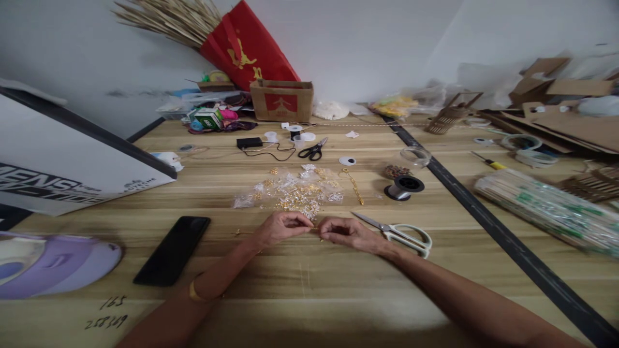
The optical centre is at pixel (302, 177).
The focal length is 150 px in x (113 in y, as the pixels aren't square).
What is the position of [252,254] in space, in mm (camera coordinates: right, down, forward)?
(-87, 177, 260)

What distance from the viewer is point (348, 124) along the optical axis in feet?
2.33

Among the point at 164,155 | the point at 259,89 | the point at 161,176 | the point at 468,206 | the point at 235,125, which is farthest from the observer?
the point at 235,125

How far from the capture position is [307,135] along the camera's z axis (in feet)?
2.07

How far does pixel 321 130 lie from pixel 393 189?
443 mm

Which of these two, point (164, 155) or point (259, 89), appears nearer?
point (164, 155)

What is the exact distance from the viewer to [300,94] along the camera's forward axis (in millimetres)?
605

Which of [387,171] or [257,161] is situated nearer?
[387,171]

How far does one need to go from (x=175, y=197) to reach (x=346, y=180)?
1.656 ft

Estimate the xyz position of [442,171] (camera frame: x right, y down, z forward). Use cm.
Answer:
(44.2, -2.3, 47.6)

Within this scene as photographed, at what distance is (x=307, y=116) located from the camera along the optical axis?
702 mm

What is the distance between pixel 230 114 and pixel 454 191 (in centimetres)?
96.0

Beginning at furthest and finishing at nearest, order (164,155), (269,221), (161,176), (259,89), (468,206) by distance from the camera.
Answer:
(259,89), (164,155), (161,176), (468,206), (269,221)

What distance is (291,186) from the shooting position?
0.44 m

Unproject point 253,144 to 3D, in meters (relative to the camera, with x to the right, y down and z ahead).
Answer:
(-0.191, -0.163, 0.573)

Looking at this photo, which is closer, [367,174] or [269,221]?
[269,221]

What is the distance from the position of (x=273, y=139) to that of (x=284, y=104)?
218mm

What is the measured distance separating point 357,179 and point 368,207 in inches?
4.64

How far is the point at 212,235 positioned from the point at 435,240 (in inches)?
19.96

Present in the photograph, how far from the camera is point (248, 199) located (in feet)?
1.35

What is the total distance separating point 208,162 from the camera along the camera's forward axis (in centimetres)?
53.6

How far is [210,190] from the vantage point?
0.44 meters

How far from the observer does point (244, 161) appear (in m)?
0.53
